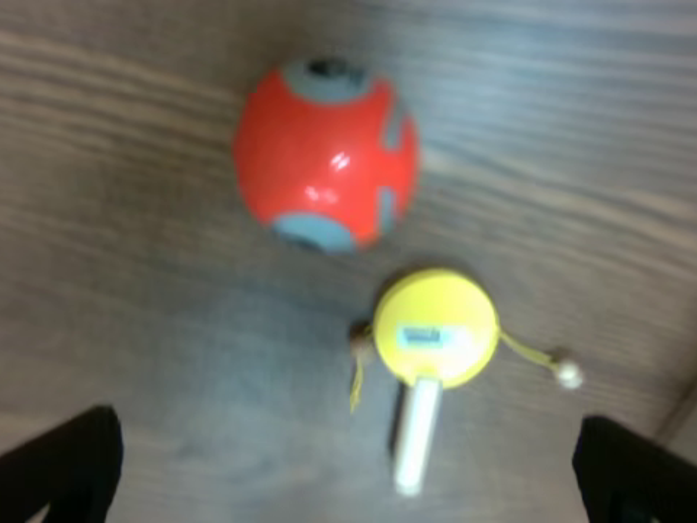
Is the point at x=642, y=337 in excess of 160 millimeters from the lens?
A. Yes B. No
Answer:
A.
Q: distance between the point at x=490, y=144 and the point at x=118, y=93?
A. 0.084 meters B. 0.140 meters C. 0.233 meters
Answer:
B.
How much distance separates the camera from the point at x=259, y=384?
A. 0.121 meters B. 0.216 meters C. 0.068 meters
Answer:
B.
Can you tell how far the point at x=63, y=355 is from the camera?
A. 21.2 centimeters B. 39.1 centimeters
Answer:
A.
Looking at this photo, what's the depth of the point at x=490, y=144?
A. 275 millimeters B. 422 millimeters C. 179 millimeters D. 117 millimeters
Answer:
C.
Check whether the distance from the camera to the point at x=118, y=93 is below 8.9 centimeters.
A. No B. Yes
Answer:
A.
